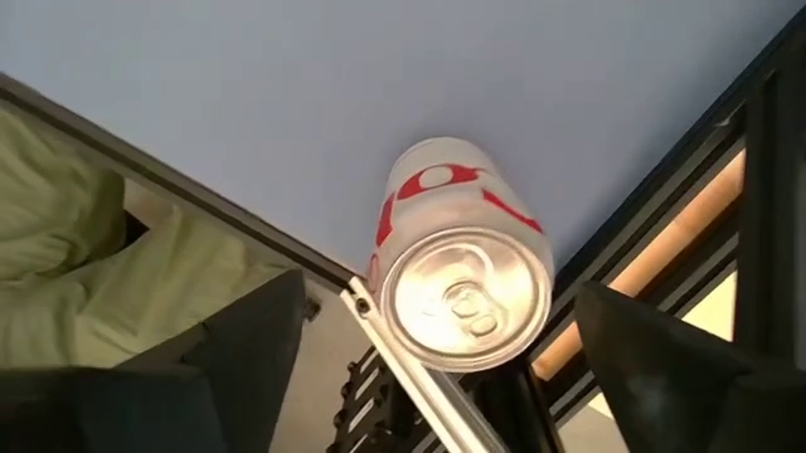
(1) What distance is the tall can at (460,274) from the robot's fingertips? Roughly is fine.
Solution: About 1 inch.
